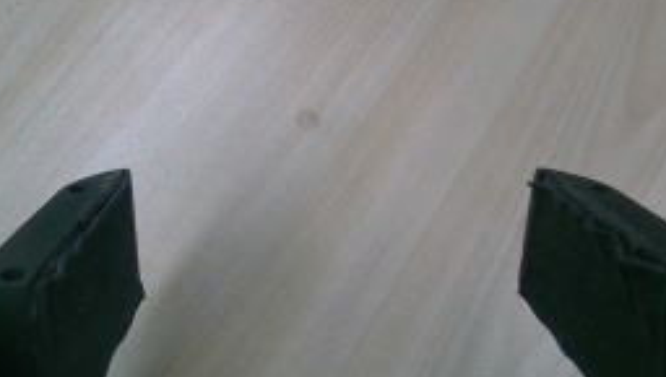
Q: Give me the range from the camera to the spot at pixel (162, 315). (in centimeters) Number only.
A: 13.3
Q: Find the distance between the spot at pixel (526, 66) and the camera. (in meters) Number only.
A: 0.174
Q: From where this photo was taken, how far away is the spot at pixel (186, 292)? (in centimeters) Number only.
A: 13.6
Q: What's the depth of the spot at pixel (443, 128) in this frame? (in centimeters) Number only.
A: 16.2
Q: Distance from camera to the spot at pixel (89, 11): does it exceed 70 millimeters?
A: yes
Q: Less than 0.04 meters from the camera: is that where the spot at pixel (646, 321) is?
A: no
